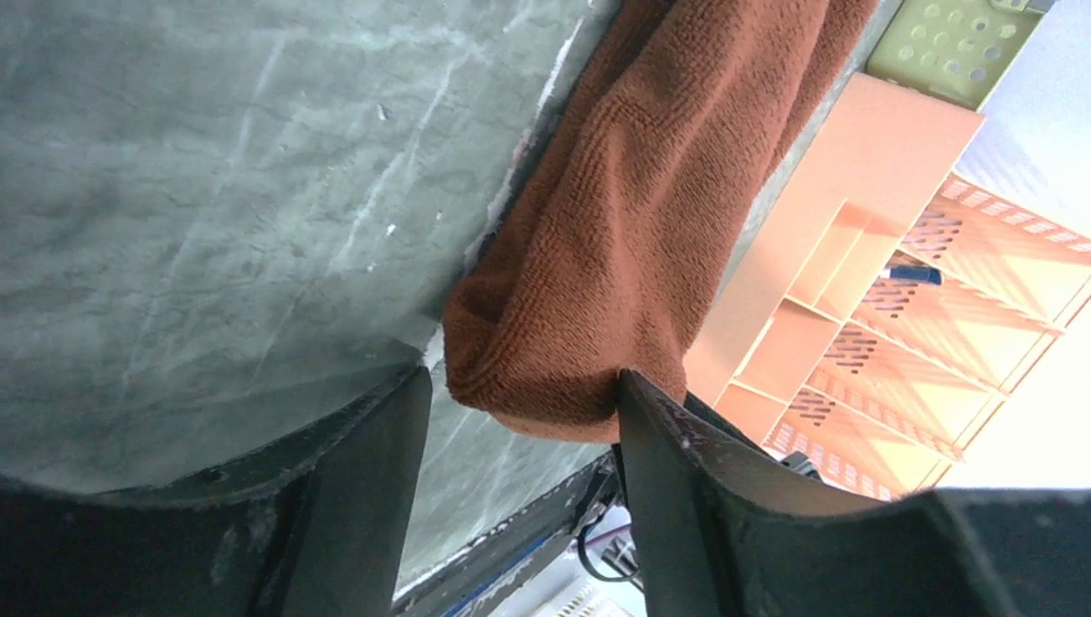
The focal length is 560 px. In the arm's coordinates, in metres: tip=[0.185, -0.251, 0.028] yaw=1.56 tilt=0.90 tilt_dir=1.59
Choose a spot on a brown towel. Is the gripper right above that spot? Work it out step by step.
Brown towel: pixel (580, 302)
Going straight down, the gripper lands at: (521, 377)
Error right in the image ~ 0.015 m
Error up in the image ~ 0.023 m
Image right, in the arm's axes = (cos(yaw), sin(yaw)) = (cos(1.56), sin(1.56)) = (0.011, 1.000)
Image up, in the arm's axes = (-sin(yaw), cos(yaw)) = (-1.000, 0.011)
Move = error right * image right + error up * image up = 0.015 * (0.011, 1.000) + 0.023 * (-1.000, 0.011) = (-0.023, 0.015) m
Target = tip + move = (0.185, -0.251) + (-0.023, 0.015) = (0.162, -0.236) m
Length of the move = sqrt((-0.023)**2 + 0.015**2) = 0.027 m
Lined up (within 0.02 m)? 0.027 >= 0.02, so no
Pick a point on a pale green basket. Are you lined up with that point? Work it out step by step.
Pale green basket: pixel (952, 41)
Going straight down, the gripper lands at: (521, 377)
Error right in the image ~ 0.416 m
Error up in the image ~ -0.041 m, ignoring height (the point only appears above the landing spot because of the viewpoint)
Image right, in the arm's axes = (cos(yaw), sin(yaw)) = (cos(1.56), sin(1.56)) = (0.011, 1.000)
Image up, in the arm's axes = (-sin(yaw), cos(yaw)) = (-1.000, 0.011)
Move = error right * image right + error up * image up = 0.416 * (0.011, 1.000) + (-0.041) * (-1.000, 0.011) = (0.046, 0.416) m
Target = tip + move = (0.185, -0.251) + (0.046, 0.416) = (0.231, 0.165) m
Length of the move = sqrt(0.046**2 + 0.416**2) = 0.419 m
Lined up (within 0.02 m)? 0.419 >= 0.02, so no
